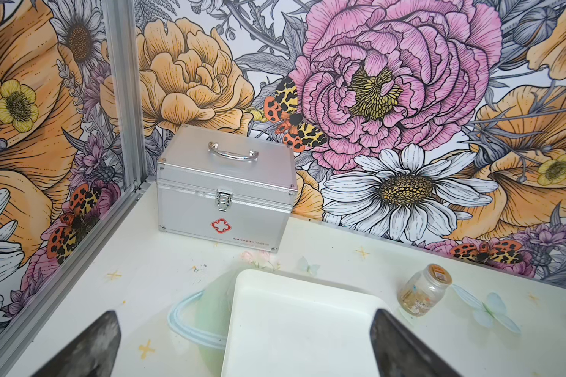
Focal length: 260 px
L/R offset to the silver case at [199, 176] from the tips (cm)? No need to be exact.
left: 9 cm
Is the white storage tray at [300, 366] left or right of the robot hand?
right
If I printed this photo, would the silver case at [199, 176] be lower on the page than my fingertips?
no
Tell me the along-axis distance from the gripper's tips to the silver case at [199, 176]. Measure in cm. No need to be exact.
34 cm
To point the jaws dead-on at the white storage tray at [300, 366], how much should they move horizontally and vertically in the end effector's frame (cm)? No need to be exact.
right: 8 cm, then down: 32 cm
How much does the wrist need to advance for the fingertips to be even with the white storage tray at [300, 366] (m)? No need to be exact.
0.16 m
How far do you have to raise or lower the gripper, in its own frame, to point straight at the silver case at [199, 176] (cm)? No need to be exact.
down: 11 cm
